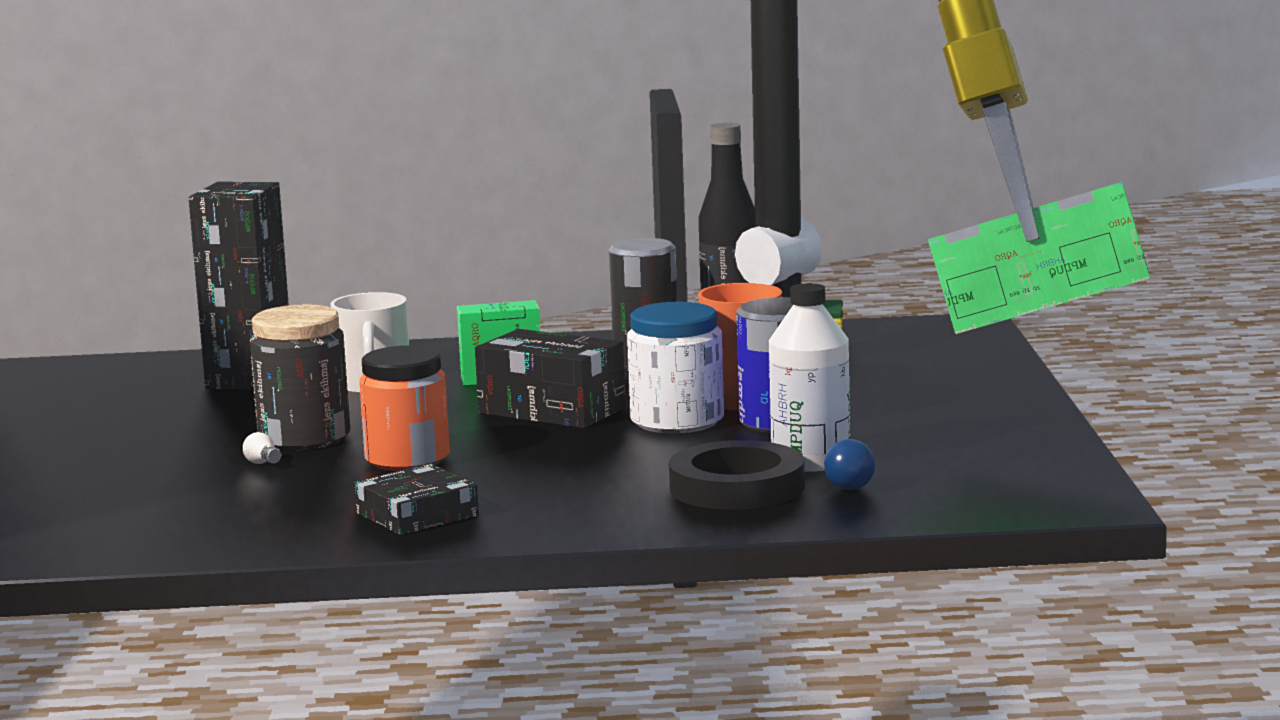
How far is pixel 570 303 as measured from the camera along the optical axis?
5.96 m

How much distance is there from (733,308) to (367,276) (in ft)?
11.28

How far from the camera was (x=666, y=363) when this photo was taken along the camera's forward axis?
7.305ft

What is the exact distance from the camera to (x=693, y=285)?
20.156 feet

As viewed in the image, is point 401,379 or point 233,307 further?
point 233,307

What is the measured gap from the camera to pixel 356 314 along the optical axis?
7.872ft

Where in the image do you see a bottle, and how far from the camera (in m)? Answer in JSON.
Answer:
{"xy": [809, 378], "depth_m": 2.106}

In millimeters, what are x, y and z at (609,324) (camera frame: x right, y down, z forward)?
(-72, -84, 5843)

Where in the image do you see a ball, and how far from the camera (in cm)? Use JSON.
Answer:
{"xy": [849, 464], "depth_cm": 205.1}

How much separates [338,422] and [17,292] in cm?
312.3

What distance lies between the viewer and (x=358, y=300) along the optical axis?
246.5cm

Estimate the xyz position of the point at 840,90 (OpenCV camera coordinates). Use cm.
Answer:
(50.8, -68.2, 627.1)

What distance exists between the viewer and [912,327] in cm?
257.8

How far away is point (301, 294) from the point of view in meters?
5.55

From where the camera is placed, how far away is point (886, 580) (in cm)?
413.7

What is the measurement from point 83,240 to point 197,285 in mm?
2926

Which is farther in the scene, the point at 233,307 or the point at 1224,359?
the point at 1224,359

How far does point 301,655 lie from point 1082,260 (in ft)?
6.70

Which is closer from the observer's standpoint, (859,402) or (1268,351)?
(859,402)
